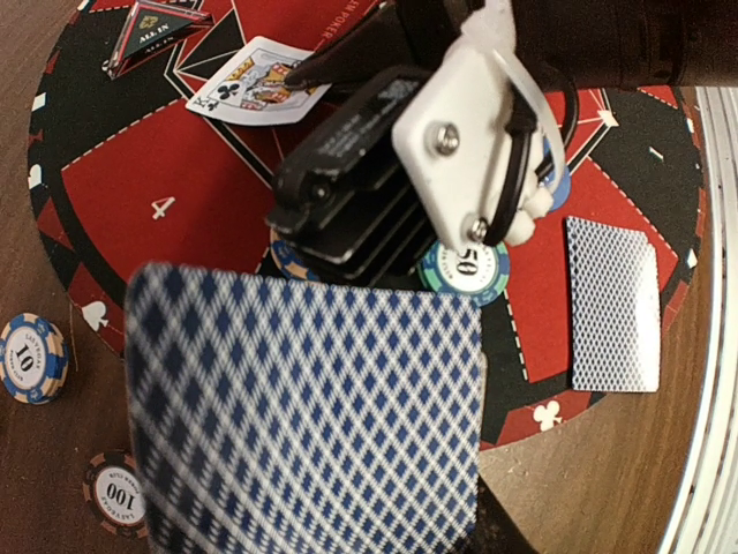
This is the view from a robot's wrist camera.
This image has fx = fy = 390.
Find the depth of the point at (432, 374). Roughly 6.2 cm.
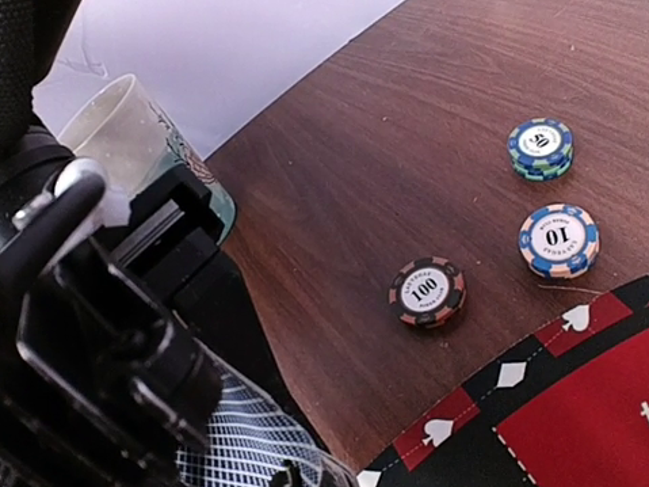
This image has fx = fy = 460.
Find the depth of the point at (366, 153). Roughly 34.0 cm.
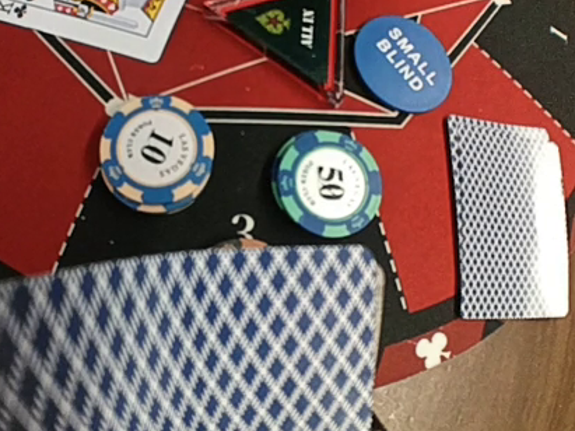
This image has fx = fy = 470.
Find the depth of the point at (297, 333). Roughly 6.2 cm.
